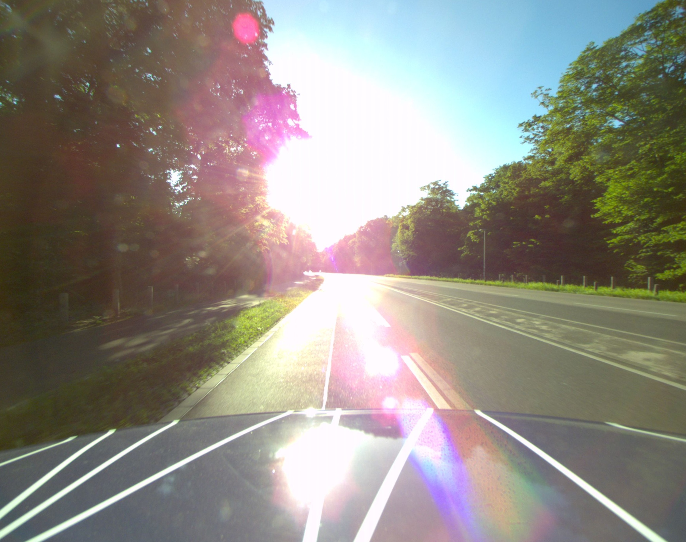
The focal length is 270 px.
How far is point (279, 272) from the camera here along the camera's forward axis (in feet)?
148

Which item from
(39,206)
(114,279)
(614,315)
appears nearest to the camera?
(39,206)

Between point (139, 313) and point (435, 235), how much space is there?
46.3 metres

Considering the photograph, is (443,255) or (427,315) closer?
(427,315)

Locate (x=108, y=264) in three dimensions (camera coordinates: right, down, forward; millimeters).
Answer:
(-9530, -272, 10845)

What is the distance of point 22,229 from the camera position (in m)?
6.92

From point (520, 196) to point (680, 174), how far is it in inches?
747

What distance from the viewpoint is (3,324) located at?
6813 mm

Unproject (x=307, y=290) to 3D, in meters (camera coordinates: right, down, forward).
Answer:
(-2.72, 1.49, 20.88)

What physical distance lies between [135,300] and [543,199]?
36.9 metres

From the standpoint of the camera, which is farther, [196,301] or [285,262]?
[285,262]

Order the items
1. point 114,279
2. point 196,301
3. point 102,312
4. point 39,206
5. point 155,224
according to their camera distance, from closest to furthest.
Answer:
point 39,206 < point 102,312 < point 114,279 < point 196,301 < point 155,224

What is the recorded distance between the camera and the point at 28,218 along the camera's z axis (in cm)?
727

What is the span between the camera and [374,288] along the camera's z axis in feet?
69.2

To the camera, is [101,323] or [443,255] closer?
[101,323]

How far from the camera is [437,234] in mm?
50087

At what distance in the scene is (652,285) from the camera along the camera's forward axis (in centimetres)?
1398

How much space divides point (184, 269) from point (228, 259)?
9600 millimetres

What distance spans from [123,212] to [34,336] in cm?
395

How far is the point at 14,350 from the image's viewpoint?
5.64m

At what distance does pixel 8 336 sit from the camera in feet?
20.9

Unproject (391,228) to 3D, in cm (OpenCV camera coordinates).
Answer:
(1336, -1160, 7524)

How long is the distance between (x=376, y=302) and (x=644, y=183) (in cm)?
1578
